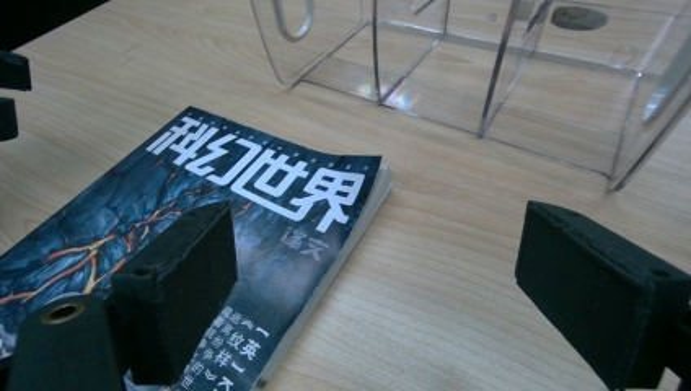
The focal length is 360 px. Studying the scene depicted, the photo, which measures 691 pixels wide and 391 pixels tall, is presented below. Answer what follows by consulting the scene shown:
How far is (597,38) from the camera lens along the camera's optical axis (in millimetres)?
293

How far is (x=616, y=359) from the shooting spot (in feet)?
0.213

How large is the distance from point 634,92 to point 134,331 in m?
0.322

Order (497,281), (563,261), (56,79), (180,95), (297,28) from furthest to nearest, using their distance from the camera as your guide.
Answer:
1. (56,79)
2. (180,95)
3. (297,28)
4. (497,281)
5. (563,261)

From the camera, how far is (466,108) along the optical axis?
10.15 inches

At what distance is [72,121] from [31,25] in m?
0.305

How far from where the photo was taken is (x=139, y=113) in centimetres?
30.2

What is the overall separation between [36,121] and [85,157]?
90mm

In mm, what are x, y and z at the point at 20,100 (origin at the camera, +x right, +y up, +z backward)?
(-313, 92, -340)

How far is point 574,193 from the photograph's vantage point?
0.203 meters

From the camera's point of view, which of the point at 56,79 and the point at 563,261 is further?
the point at 56,79

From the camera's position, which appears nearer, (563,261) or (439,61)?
(563,261)

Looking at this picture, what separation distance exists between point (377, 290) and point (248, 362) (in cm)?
6.9

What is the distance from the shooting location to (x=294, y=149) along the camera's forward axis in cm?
23.9

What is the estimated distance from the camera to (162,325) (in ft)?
0.206

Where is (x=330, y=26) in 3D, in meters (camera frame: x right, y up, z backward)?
(-0.015, 0.171, -0.359)

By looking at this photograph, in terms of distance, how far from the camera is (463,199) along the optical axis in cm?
20.9
